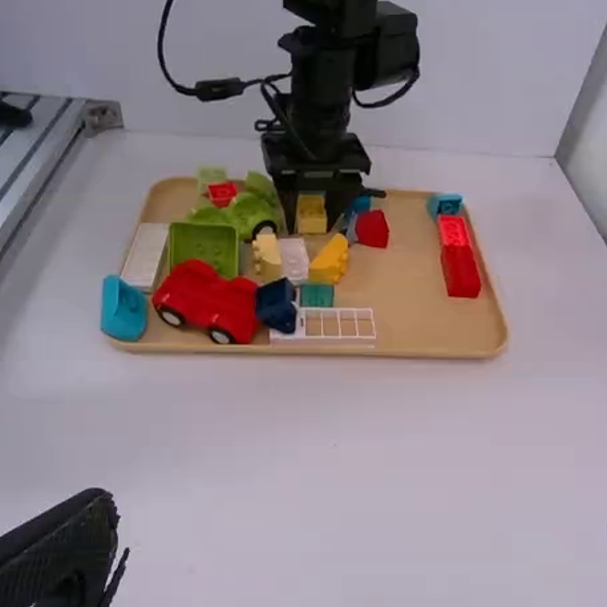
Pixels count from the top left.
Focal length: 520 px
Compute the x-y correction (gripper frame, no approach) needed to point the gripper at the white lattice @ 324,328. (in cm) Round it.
left: 4 cm and down: 14 cm
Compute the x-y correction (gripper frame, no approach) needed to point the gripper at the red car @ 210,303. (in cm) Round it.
left: 14 cm and down: 11 cm
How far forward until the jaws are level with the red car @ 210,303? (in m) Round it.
about 0.35 m
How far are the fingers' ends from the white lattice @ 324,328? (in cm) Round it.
about 39 cm
